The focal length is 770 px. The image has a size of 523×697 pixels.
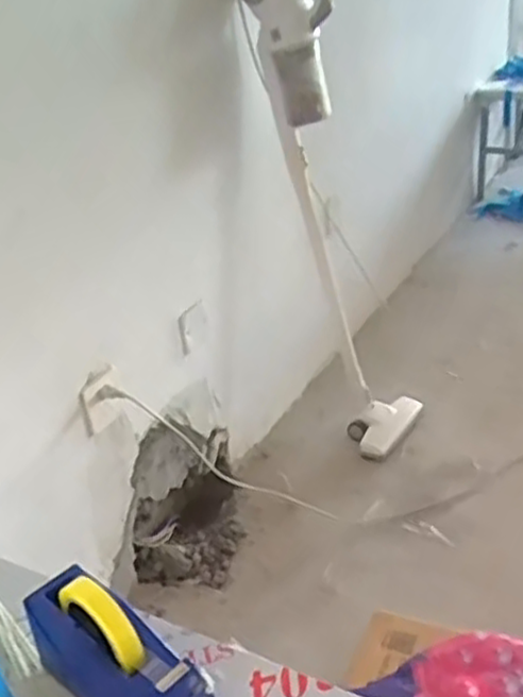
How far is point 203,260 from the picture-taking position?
162.8 cm

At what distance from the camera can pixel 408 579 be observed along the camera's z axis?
137.7cm

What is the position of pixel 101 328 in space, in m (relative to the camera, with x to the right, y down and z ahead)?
(-0.270, -0.033, 1.311)

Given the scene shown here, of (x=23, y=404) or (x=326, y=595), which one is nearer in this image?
(x=23, y=404)

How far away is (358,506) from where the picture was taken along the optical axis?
5.288 feet

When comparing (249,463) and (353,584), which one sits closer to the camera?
(353,584)

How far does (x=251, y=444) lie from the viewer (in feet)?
6.011

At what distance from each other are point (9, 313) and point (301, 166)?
0.717 metres

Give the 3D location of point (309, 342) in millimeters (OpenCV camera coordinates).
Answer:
(110, -13, 1767)

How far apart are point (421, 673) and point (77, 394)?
673 millimetres

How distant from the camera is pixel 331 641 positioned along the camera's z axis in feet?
4.353

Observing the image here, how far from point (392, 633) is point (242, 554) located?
17.53 inches

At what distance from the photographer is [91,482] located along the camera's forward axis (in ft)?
4.260

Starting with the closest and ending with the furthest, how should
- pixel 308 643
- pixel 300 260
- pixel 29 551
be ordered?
pixel 29 551
pixel 308 643
pixel 300 260

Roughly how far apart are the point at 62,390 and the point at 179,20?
70.0 cm

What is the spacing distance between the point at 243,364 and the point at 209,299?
0.193m

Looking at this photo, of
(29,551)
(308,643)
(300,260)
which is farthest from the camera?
(300,260)

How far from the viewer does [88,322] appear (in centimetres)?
128.1

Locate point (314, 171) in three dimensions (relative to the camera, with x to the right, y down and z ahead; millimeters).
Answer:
(108, -363, 1607)

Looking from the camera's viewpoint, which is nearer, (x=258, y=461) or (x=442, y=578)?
(x=442, y=578)

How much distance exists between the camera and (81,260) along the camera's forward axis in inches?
52.59

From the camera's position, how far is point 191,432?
154.9 cm

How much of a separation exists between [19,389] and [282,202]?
730 millimetres
